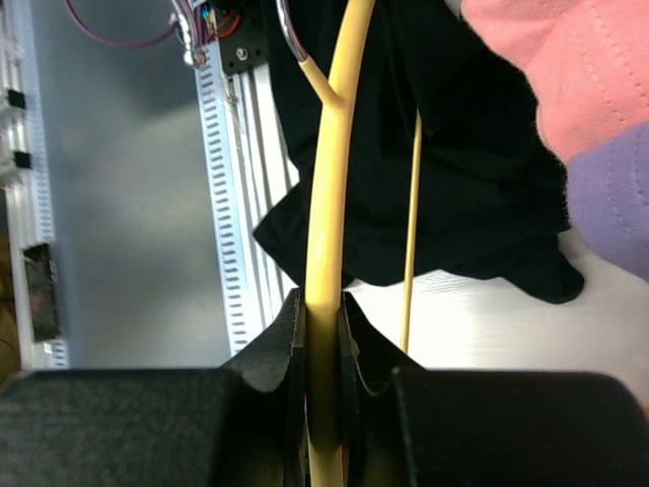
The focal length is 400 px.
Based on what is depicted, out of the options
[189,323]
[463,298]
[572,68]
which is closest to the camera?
[572,68]

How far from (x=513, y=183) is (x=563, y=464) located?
30.2cm

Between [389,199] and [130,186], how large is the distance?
420mm

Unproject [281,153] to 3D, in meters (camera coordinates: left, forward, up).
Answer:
(0.055, 0.465, 0.110)

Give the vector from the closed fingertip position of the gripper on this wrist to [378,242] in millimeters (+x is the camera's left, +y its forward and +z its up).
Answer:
(-43, 182, 23)

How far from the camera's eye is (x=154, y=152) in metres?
0.551

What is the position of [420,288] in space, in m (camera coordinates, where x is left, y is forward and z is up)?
(-0.092, 0.397, -0.041)

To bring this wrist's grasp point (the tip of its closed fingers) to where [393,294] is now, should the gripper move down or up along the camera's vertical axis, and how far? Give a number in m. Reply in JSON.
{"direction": "down", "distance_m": 0.029}

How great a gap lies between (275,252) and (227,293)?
9.7 centimetres

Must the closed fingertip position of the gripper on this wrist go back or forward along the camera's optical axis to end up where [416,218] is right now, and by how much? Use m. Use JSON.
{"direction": "forward", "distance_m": 0.167}

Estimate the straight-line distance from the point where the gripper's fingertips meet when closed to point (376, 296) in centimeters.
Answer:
27.4

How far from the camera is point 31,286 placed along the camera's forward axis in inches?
26.02

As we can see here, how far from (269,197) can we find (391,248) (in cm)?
19.8

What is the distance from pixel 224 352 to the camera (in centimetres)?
49.9

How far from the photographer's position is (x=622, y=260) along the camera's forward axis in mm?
88

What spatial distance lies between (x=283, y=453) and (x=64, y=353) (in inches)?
28.54

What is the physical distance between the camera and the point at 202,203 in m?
0.514

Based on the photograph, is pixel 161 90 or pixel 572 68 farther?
pixel 161 90

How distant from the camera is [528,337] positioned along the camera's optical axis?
14.03 inches

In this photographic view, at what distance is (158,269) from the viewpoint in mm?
547

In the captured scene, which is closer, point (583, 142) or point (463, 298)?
point (583, 142)

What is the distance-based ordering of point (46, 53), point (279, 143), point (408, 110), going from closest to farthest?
1. point (408, 110)
2. point (279, 143)
3. point (46, 53)

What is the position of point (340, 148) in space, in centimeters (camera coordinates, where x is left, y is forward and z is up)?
(-0.4, 13.0, 3.2)

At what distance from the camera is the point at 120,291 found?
58.0 cm

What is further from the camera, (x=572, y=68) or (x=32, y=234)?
(x=32, y=234)

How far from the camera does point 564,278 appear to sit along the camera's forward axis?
1.064 feet

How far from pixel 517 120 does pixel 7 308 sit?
3.433 feet
